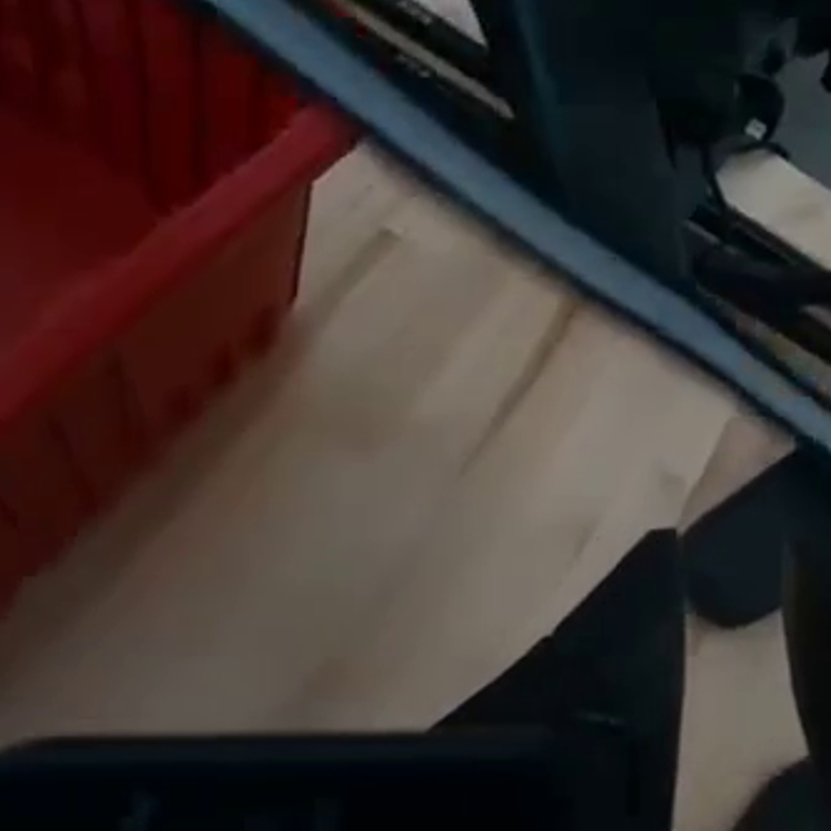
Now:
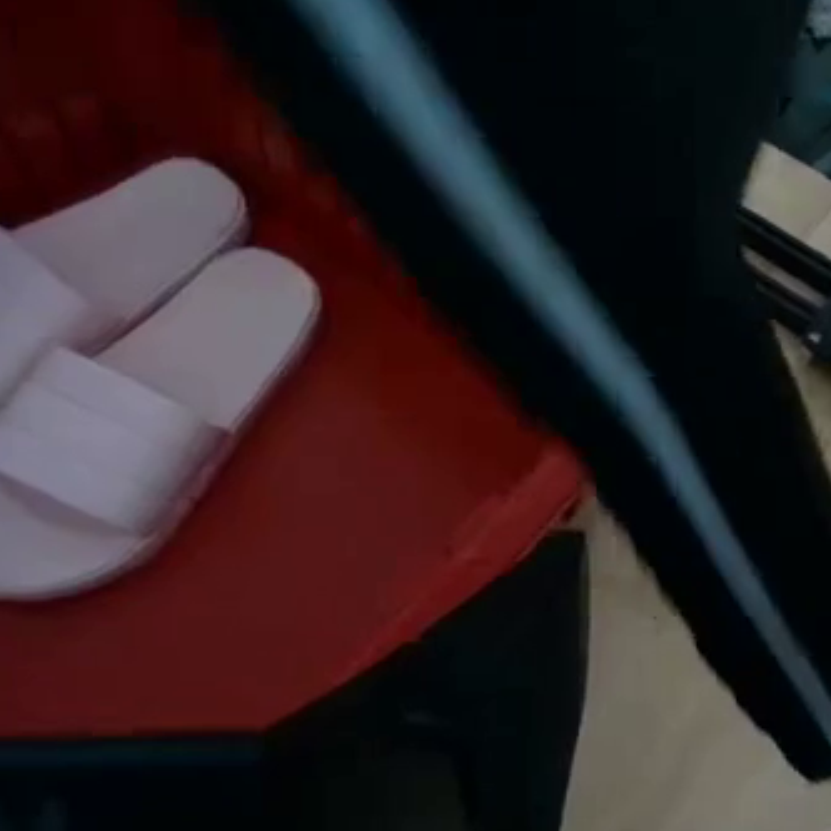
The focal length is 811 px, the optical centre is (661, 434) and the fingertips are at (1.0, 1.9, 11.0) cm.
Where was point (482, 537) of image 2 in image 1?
[71, 308]
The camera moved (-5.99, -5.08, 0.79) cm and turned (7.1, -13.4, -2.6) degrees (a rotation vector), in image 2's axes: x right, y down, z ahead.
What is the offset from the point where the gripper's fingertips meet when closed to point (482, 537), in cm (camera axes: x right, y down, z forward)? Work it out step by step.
In image 1: (71, 308)
Lens distortion: small
With the camera's turn undone = (71, 308) rotated by (-7.1, 13.4, 2.6) degrees = (331, 400)
Disparity in x = 331 - 482 = -151 px
Pixels from centre = 331 - 661 = -330 px
Depth = (focal length · move right - pixels from centre · move ahead) / disparity = (811 · (-5.99) - (-330) · 0.79) / (-151) = (-4857.89 - (-260.7)) / (-151) = -4597.19 / (-151) = 30.4 cm
Right of the camera = (x - centre x) · depth / focal length = (482 - 661) · 30.4 / 811 = -6.7 cm
Down from the camera = (y - centre y) · depth / focal length = (537 - 434) · 30.4 / 811 = 3.9 cm
From the fingertips = (right, down, depth) - fingertips = (-6.7, 3.9, 30.4) - (1.0, 1.9, 11.0) = (-7.7, 2.0, 19.4) cm
Between the fingers? no
